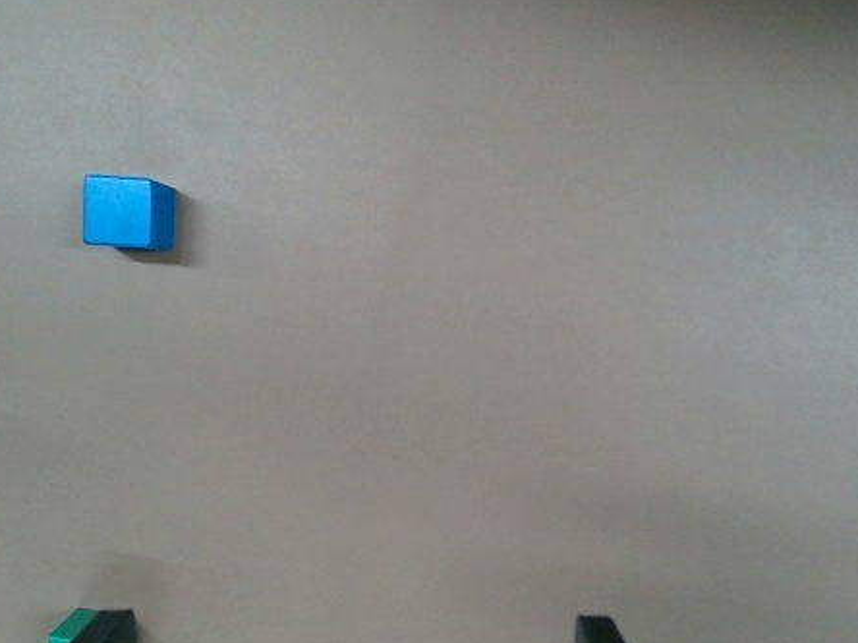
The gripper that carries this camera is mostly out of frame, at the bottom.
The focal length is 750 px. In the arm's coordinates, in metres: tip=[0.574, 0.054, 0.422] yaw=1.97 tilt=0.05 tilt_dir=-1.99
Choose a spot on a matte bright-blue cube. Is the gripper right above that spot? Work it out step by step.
Matte bright-blue cube: at (126, 209)
Going straight down, the gripper lands at: (412, 394)
Error right in the image ≈ -0.198 m
Error up in the image ≈ 0.141 m
Image right, in the arm's axes = (cos(yaw), sin(yaw)) = (cos(1.97), sin(1.97)) = (-0.389, 0.921)
Image up, in the arm's axes = (-sin(yaw), cos(yaw)) = (-0.921, -0.389)
Move = error right · image right + error up · image up = -0.198 · (-0.389, 0.921) + 0.141 · (-0.921, -0.389) = (-0.053, -0.237) m
Goal = tip + move = (0.574, 0.054) + (-0.053, -0.237) = (0.521, -0.183) m
Length of the move = √((-0.053)² + (-0.237)²) = 0.243 m
Lined up (within 0.02 m)? 0.243 ≥ 0.02, so no
